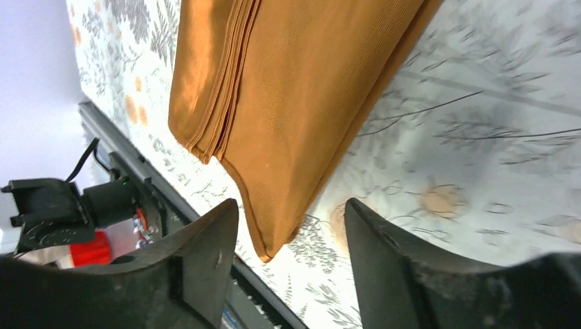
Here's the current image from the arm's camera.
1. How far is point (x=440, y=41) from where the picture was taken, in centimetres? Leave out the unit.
12.1
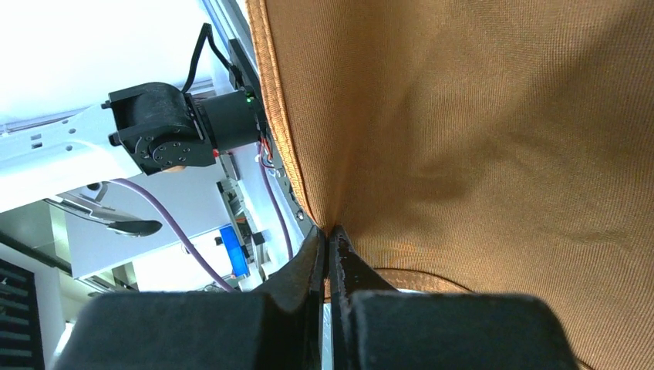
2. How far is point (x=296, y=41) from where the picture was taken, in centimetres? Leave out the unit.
11.8
